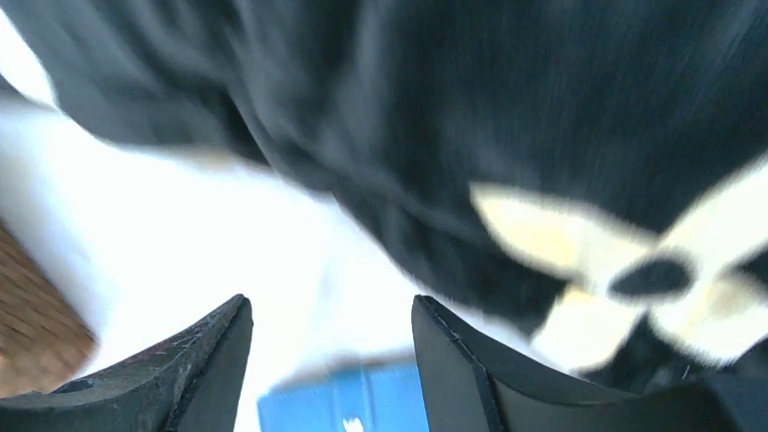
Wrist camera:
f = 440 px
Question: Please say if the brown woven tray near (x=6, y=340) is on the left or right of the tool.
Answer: Hmm, left.

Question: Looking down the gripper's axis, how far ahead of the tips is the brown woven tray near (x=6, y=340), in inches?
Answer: 0.5 inches forward.

